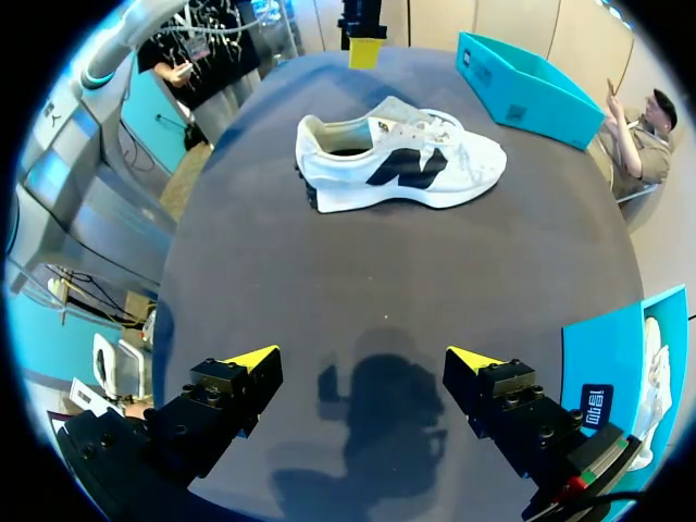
is the camera less than 40 cm away from the shoe @ (398, 162)
Return JSON. -> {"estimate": true}
If you measured straight from the point at (198, 359) to the shoe @ (398, 162) with a ruler, what would you get (cm)? Return JSON. -> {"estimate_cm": 37.0}
How far is the point at (349, 459) to the point at (434, 194) (cm)? Return JSON. -> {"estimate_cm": 33.9}
